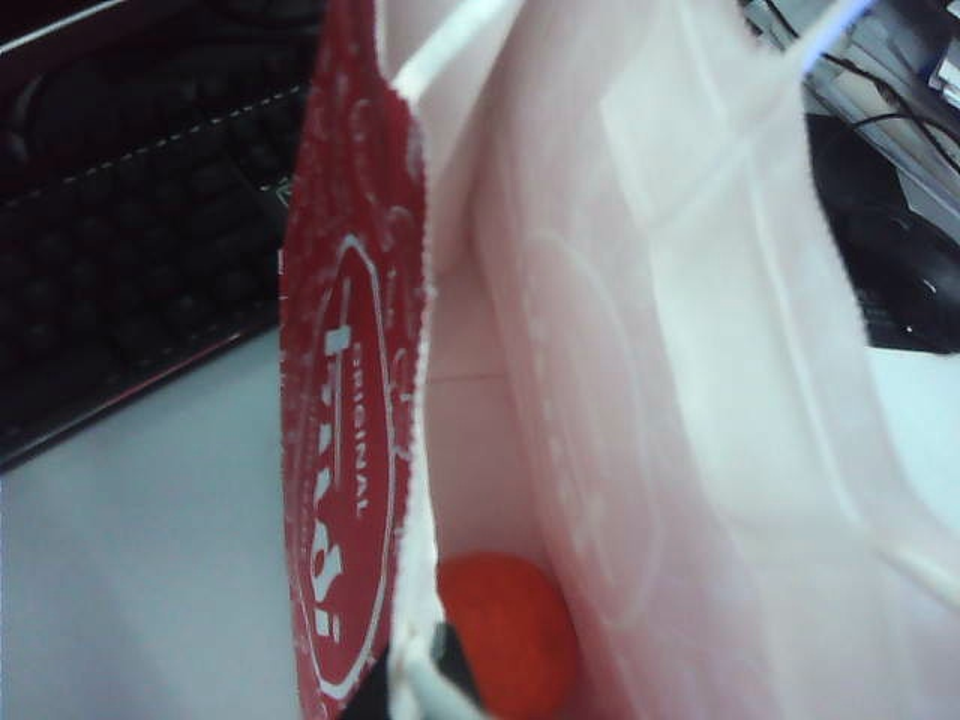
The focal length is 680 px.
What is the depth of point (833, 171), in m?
0.488
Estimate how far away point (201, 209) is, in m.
0.352
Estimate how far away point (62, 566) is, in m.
0.304
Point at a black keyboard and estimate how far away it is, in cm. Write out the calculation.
Position in the image: (138, 261)
Opposite edges: (98, 159), (204, 356)
Size in pixels = √((204 − 98)² + (356 − 159)²) = 224 px
True size ≈ 11.9 cm
Depth = focal length × true size ÷ size in pixels = 680 × 11.9 ÷ 224 = 36.1 cm
